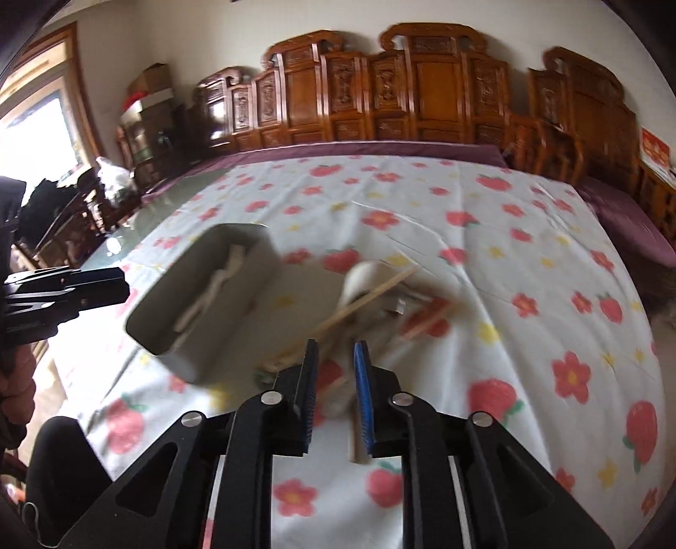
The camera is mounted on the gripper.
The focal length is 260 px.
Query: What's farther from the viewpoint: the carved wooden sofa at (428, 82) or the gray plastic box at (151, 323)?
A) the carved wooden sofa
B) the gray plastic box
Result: A
